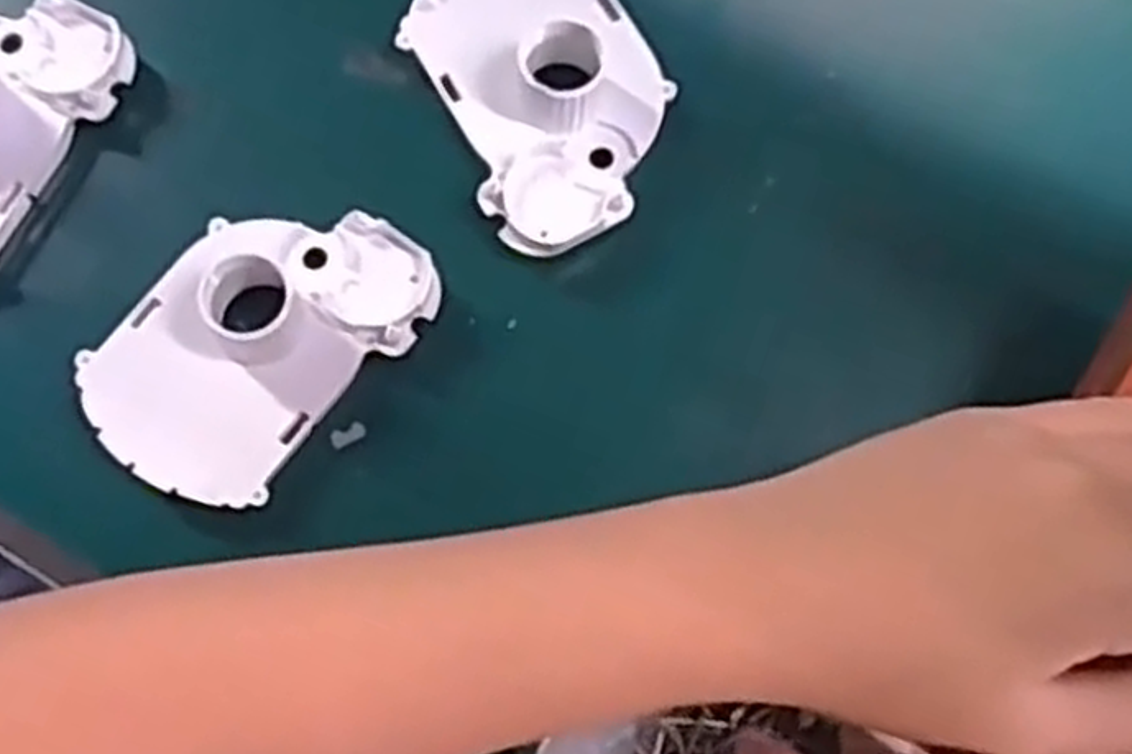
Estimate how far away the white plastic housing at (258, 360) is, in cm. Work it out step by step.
Opposite edges: (384, 219), (139, 479)
Actual size: about 10.5 cm
Size in the image = sqrt((384 - 139)^2 + (479 - 219)^2) = 357 px
Focal length: about 1270 px
Distance = focal length * actual size / size in the image = 1270 * 10.5 / 357 = 37.4 cm
